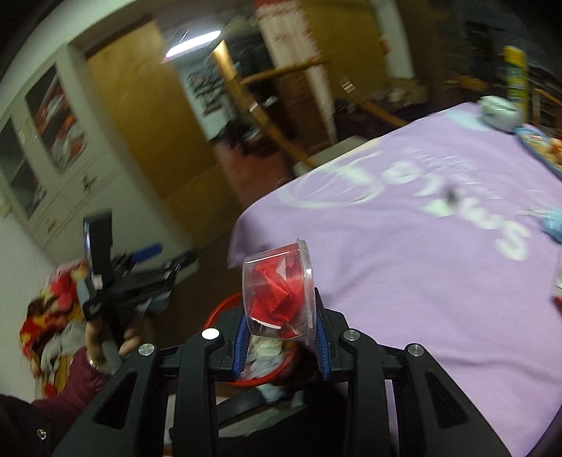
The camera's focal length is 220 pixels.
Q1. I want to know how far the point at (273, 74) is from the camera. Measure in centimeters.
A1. 73.9

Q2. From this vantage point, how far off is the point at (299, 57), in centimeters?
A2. 126.2

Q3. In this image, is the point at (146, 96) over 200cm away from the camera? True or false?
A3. False.

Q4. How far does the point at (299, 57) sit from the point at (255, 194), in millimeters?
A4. 1413

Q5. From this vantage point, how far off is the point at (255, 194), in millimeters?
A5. 2200

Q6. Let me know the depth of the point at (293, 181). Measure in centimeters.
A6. 32.7

